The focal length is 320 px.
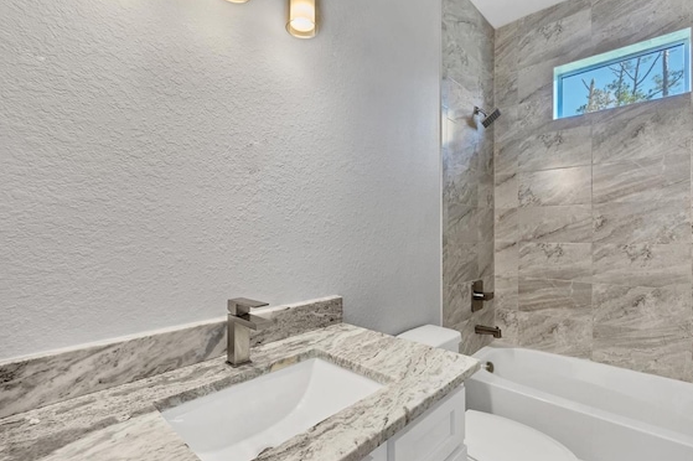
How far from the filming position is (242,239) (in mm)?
951

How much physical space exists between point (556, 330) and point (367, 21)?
84.3 inches

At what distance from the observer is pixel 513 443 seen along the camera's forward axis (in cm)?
124

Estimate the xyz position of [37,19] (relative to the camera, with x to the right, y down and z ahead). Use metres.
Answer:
(-0.61, -0.42, 0.67)

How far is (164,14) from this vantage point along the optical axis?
83cm

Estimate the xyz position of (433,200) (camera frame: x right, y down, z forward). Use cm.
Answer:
(46, -16, 170)

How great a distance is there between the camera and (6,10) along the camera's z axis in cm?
65

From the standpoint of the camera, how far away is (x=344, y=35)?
1.26 metres

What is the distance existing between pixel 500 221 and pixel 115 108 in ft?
7.57

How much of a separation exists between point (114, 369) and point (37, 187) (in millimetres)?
405

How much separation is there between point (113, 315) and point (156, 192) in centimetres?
30

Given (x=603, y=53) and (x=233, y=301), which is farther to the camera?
(x=603, y=53)

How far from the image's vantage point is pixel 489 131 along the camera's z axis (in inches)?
91.8

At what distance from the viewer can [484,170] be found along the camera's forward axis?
2.26 m

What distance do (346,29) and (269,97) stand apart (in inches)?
19.7

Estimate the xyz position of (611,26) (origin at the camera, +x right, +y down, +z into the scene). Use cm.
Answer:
(161, -123, 196)

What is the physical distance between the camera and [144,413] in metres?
0.61

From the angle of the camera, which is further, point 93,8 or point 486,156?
point 486,156

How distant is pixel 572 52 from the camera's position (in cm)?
210

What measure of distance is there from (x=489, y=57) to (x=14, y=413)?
286cm

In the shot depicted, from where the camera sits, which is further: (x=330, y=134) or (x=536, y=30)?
(x=536, y=30)

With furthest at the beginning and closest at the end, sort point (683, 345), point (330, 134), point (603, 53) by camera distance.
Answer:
1. point (603, 53)
2. point (683, 345)
3. point (330, 134)

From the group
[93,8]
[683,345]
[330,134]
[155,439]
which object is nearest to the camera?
[155,439]
